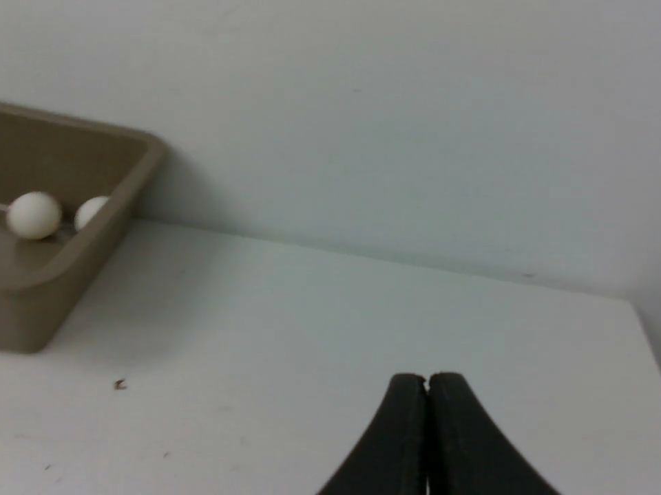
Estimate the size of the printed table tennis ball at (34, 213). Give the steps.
Real span ≈ 4.4 cm
Endpoints: (34, 192), (34, 239)
Span in pixels = 239 - 192 = 47 px
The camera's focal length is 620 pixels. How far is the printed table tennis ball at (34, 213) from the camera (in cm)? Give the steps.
Distance from the camera = focal length · real span / span in pixels = 620 · 4.4 / 47 = 58.0 cm
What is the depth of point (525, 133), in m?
0.586
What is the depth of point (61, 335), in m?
0.549
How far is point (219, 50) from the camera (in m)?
0.555
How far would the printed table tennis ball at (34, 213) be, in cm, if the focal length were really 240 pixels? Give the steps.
Distance from the camera = focal length · real span / span in pixels = 240 · 4.4 / 47 = 22.5 cm
